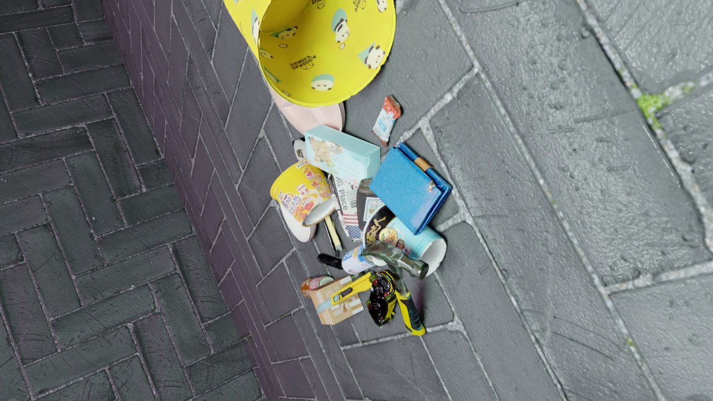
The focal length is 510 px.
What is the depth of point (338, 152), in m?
0.99
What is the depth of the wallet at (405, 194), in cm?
86.4
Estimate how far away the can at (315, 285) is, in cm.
142.6
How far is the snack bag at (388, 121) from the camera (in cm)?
89.8
